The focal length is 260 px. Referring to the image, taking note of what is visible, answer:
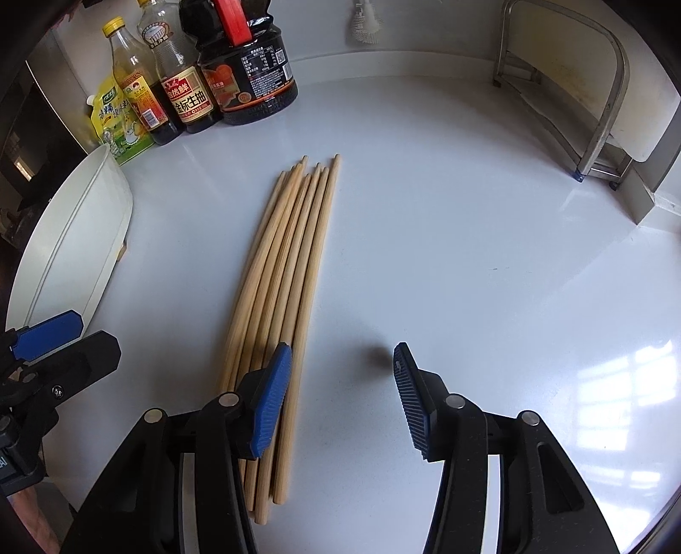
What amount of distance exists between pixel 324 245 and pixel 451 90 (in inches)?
11.04

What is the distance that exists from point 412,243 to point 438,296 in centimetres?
3.7

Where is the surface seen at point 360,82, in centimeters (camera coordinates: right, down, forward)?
(2.4, -27.4, 26.4)

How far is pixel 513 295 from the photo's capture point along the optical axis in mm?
130

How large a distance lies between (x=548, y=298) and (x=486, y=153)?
0.14m

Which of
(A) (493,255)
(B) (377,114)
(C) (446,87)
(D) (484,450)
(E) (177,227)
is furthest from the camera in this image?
(C) (446,87)

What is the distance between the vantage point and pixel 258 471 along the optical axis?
10.8 centimetres

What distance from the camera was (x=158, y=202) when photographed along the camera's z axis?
8.53 inches

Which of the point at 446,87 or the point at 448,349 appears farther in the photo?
the point at 446,87

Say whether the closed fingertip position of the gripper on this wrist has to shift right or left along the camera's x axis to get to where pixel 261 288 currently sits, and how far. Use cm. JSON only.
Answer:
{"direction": "left", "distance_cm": 4.8}

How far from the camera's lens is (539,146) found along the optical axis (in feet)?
0.59

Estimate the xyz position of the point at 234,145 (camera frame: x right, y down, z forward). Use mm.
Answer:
(-115, -156, 233)

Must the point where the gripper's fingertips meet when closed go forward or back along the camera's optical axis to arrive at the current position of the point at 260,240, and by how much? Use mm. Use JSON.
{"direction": "forward", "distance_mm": 33}

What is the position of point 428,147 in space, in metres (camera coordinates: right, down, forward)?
(0.073, -0.121, 0.189)

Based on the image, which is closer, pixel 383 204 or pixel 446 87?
pixel 383 204

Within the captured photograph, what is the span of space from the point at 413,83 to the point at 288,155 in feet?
0.68

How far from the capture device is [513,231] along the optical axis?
14.7 centimetres

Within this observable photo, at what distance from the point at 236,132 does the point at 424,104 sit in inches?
8.46

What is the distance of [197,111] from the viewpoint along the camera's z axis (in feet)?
0.79

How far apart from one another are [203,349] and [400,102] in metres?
0.30

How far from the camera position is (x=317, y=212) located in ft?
0.55

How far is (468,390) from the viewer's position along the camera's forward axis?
11.4 centimetres

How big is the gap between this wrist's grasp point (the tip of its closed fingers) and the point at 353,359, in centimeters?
0.5

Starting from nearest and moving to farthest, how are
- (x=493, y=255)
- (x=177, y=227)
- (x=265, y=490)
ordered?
1. (x=265, y=490)
2. (x=493, y=255)
3. (x=177, y=227)

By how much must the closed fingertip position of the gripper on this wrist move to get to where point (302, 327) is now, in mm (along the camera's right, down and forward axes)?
(-22, -17, 6)

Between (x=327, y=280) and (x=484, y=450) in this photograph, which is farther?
(x=327, y=280)

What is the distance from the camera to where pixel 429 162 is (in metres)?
0.18
